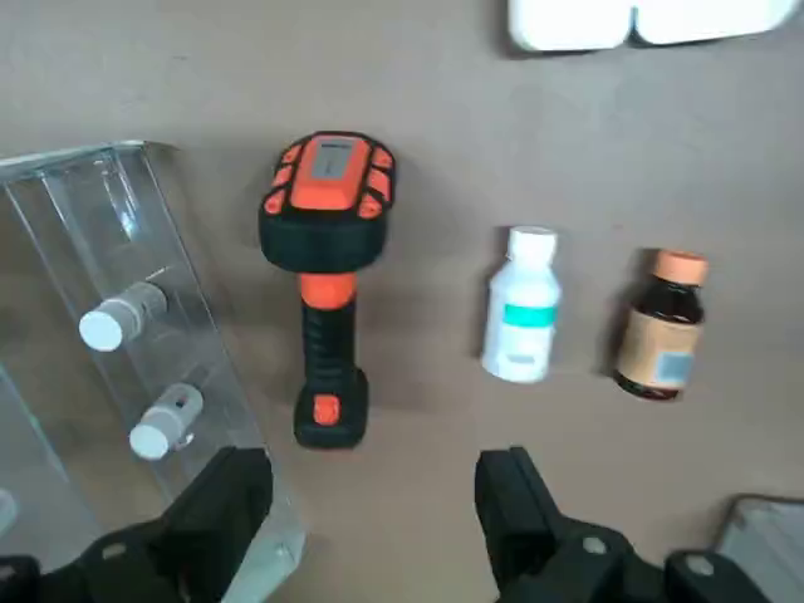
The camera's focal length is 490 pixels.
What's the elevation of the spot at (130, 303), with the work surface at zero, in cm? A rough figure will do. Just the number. 4
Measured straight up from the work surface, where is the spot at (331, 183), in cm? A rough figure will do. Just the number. 7
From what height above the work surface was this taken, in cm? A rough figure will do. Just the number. 33
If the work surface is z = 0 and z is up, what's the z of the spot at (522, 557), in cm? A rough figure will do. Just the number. 26
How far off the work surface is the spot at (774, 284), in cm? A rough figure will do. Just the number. 0
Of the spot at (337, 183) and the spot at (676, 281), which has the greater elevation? spot at (337, 183)
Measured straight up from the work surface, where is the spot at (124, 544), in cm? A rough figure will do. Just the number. 26
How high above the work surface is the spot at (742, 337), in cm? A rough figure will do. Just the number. 0
